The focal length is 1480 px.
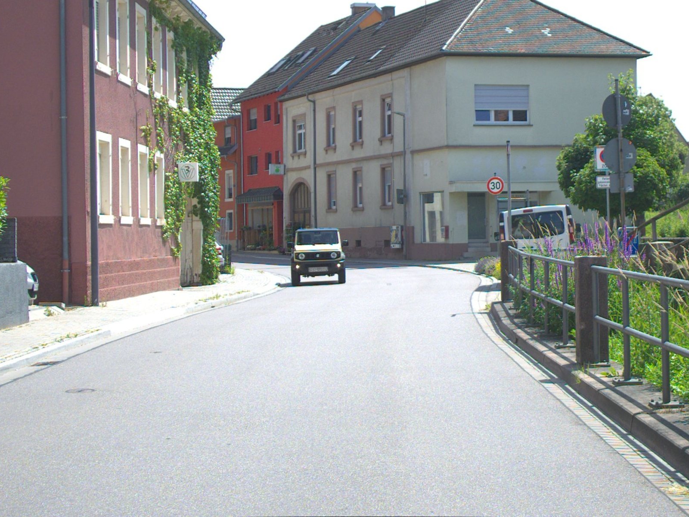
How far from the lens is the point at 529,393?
1374cm

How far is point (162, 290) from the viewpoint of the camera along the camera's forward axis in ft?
116

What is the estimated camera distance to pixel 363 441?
34.9ft

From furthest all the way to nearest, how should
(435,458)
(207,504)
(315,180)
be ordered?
1. (315,180)
2. (435,458)
3. (207,504)

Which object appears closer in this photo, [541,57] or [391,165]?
[541,57]

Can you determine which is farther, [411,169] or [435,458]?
[411,169]

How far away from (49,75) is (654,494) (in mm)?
22335

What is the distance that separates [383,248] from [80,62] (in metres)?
42.1

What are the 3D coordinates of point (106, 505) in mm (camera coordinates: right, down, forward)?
(-1306, 1345, 8110)

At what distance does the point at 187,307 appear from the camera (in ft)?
97.2

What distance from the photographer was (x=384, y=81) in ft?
229

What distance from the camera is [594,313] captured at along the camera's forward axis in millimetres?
14985

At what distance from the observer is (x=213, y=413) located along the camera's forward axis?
1212 centimetres

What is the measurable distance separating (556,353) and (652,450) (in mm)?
6465

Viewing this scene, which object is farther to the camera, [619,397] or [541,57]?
[541,57]

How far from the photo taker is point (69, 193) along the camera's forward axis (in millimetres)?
29066

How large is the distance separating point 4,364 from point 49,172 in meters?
13.3

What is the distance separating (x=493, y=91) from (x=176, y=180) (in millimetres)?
27867

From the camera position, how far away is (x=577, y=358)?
15.9 m

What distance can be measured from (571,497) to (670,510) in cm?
60

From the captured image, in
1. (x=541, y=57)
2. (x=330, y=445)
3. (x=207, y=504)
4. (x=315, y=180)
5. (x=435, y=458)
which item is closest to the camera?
(x=207, y=504)

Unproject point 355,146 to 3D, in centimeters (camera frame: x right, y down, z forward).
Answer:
(55, -553, 7337)

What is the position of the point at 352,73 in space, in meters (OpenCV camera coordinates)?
(0.40, -9.17, 73.84)
